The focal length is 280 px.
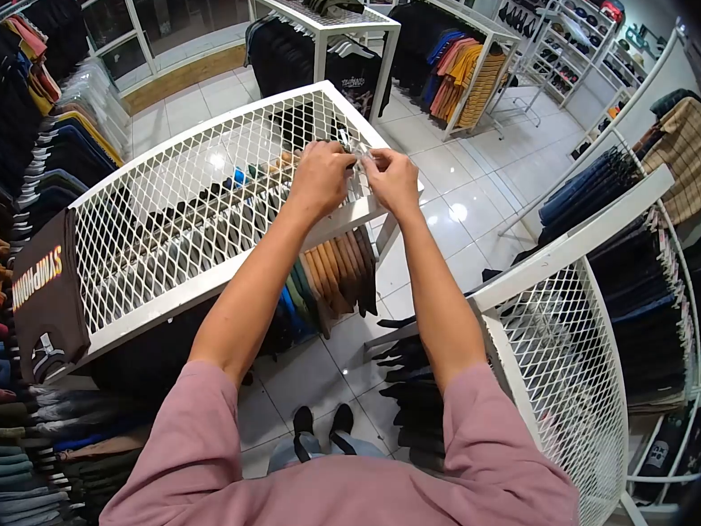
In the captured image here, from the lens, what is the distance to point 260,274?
1.016 ft

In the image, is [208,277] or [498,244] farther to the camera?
[498,244]

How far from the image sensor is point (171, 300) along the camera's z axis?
37.2cm

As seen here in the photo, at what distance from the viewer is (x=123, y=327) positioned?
340 millimetres

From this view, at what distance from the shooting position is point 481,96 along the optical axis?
161.3 centimetres

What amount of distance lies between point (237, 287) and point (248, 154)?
31.4 cm

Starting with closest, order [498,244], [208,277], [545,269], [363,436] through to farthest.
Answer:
[545,269]
[208,277]
[363,436]
[498,244]

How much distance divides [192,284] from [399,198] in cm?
34.5

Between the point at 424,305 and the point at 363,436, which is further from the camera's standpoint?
the point at 363,436

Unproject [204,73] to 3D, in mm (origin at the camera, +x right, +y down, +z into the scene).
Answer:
(-1480, -1968, 2056)

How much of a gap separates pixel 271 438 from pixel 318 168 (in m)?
1.360

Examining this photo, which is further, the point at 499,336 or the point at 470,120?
the point at 470,120

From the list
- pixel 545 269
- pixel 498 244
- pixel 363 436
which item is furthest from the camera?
pixel 498 244

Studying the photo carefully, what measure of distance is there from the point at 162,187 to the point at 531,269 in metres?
0.673

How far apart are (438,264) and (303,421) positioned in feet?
4.018

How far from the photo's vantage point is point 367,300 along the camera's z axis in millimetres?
820

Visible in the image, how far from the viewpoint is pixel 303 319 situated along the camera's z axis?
729mm

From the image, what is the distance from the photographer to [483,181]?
6.633ft

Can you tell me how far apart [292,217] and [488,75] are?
1.969 meters

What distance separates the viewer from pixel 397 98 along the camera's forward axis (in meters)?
2.218

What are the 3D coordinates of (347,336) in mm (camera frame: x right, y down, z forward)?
(-12, 392, 1435)

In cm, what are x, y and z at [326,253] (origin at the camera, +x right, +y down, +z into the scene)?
(-5.7, -2.3, 66.9)

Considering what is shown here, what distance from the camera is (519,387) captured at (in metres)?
0.376
